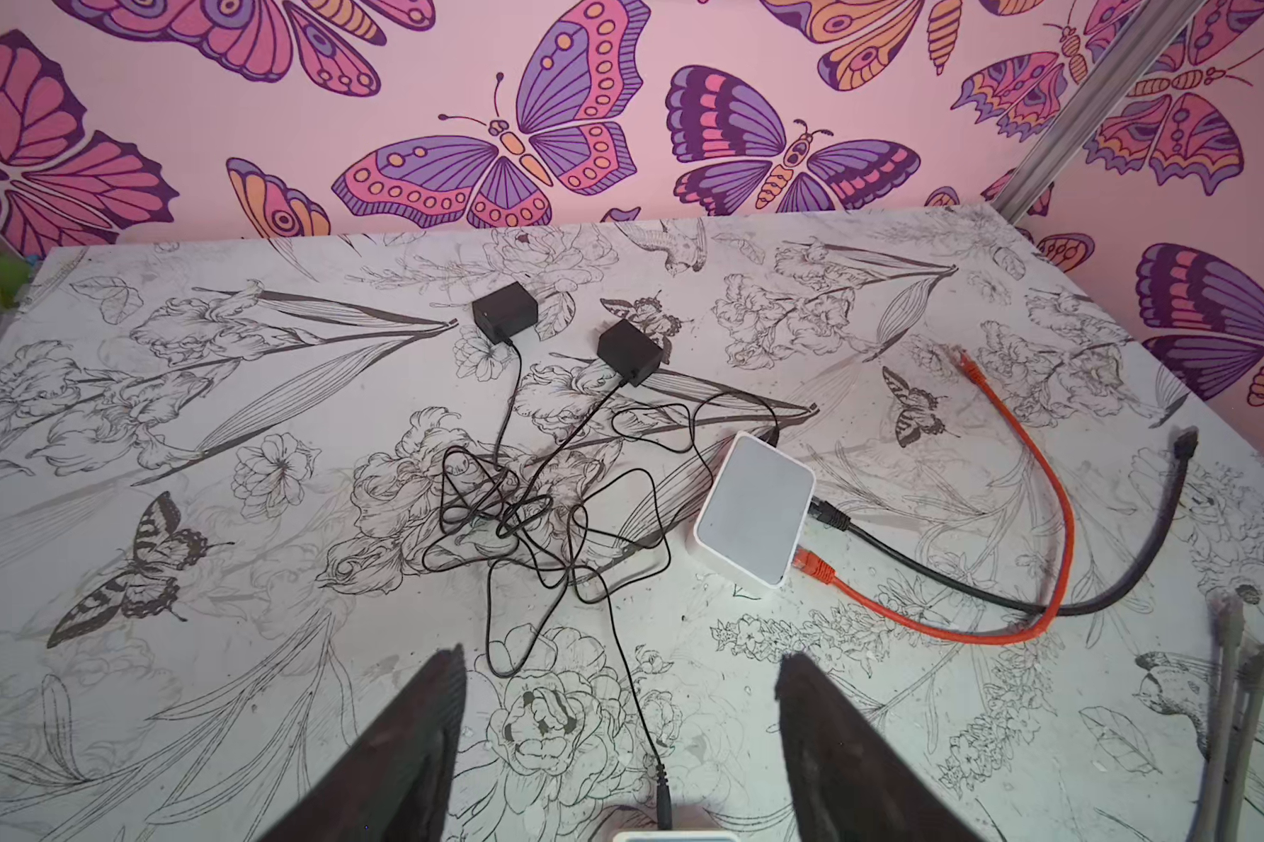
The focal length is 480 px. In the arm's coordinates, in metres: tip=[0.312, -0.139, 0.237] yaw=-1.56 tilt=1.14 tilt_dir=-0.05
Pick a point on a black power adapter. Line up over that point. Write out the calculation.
Black power adapter: pixel (507, 309)
Going straight down, the gripper lands at: (564, 768)
Gap right in the picture ≈ -0.071 m
Gap up in the picture ≈ 0.311 m
Picture right, in the arm's axes = (cos(yaw), sin(yaw)) = (cos(-1.56), sin(-1.56)) = (0.011, -1.000)
Picture up, in the arm's axes = (-sin(yaw), cos(yaw)) = (1.000, 0.011)
Move = gap right × picture right + gap up × picture up = -0.071 × (0.011, -1.000) + 0.311 × (1.000, 0.011) = (0.310, 0.074) m
Goal = tip + move = (0.312, -0.139) + (0.310, 0.074) = (0.622, -0.065) m
Distance to move = √(0.310² + 0.074²) = 0.319 m
Lined up to begin with (within 0.02 m)? 0.319 ≥ 0.02, so no
